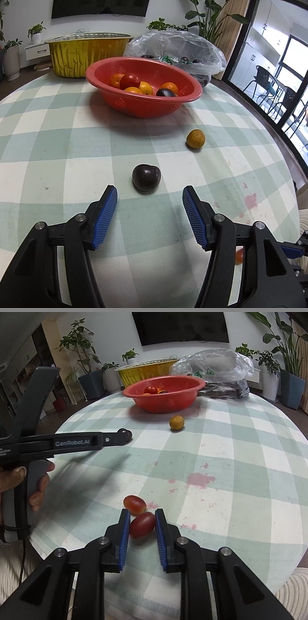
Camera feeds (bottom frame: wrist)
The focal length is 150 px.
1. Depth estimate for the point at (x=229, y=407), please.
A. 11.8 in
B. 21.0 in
A
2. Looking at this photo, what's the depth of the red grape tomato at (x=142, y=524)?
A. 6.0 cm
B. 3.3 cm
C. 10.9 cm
C
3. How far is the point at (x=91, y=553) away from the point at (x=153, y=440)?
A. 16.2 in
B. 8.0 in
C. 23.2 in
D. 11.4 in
B
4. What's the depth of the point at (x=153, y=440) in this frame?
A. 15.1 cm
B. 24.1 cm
B
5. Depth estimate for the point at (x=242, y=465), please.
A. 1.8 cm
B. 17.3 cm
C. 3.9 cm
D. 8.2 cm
B
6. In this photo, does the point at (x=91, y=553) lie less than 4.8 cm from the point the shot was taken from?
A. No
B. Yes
A
